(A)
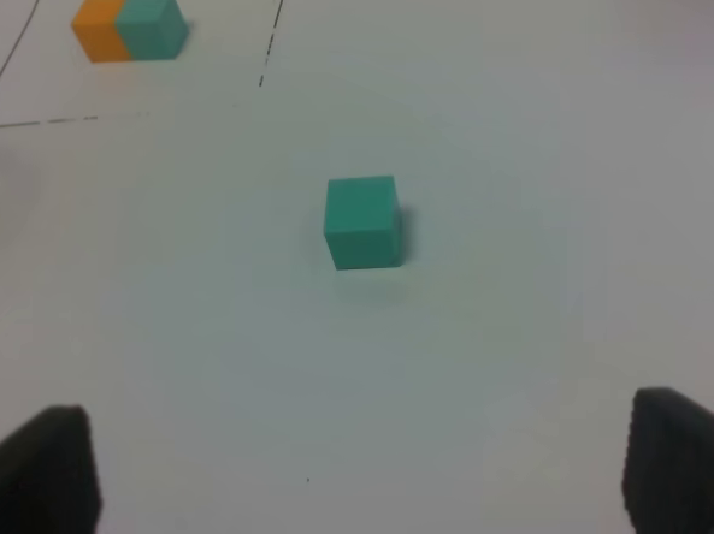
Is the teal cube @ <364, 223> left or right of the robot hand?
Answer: Right
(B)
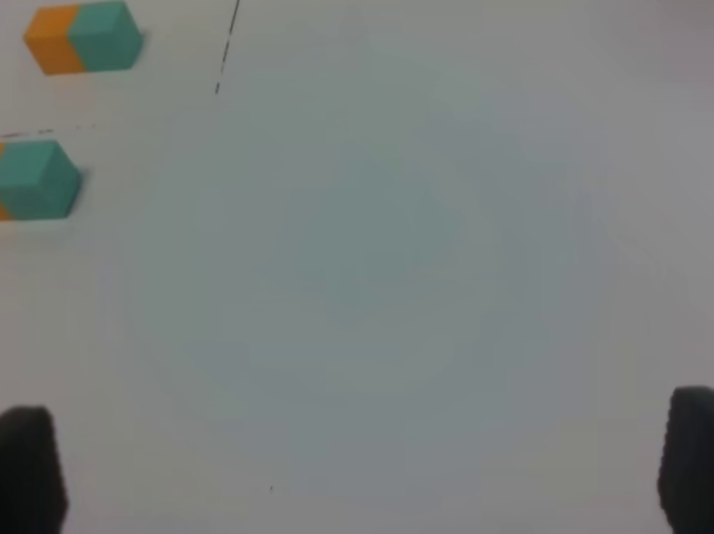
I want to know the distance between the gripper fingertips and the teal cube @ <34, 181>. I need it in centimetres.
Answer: 41.0 centimeters
